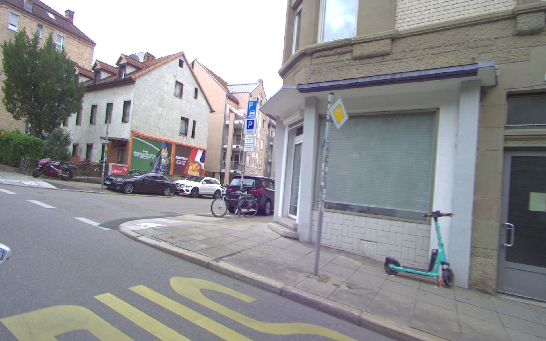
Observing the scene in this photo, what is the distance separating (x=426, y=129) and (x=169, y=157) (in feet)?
69.3

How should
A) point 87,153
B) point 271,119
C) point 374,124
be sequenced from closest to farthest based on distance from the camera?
point 374,124
point 271,119
point 87,153

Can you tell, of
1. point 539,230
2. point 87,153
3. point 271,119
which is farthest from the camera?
point 87,153

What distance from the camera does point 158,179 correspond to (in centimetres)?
1836

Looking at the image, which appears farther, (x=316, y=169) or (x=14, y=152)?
(x=14, y=152)

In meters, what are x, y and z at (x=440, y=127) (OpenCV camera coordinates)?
(3.15, -0.92, 5.31)

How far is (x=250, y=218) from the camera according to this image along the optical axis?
1017 cm

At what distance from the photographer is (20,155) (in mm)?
16008

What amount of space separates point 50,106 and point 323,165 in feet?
66.7

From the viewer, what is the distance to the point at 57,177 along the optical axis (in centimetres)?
1597

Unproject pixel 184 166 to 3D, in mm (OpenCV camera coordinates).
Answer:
(-7879, -987, 24510)

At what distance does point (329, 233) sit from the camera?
6.33 meters

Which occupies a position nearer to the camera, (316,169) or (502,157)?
(502,157)

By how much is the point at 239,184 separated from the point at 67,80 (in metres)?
16.4

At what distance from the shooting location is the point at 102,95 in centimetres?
2241

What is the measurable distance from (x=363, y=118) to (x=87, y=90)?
82.2ft

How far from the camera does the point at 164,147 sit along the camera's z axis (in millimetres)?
22757

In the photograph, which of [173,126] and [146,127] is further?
[173,126]

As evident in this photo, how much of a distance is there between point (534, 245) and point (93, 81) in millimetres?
28095

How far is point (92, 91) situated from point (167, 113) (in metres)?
6.53

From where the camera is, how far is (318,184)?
21.8 feet

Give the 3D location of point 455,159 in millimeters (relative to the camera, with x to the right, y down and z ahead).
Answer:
(3331, -324, 5167)

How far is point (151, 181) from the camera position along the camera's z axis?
17.2 m
